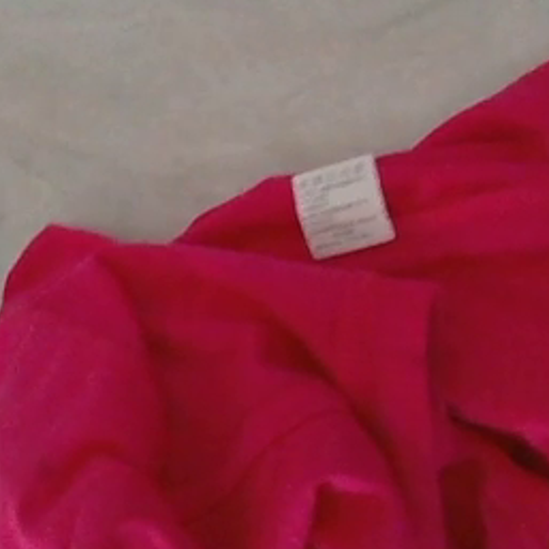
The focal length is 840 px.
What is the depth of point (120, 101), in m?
0.371
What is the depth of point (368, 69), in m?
0.321
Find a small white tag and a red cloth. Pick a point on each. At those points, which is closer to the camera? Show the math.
Small white tag: at (342, 208), depth ≈ 28.9 cm
Red cloth: at (261, 473), depth ≈ 24.0 cm
Compare the depths: 24.0 < 28.9
Closer to the camera: red cloth
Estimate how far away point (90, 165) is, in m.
0.372
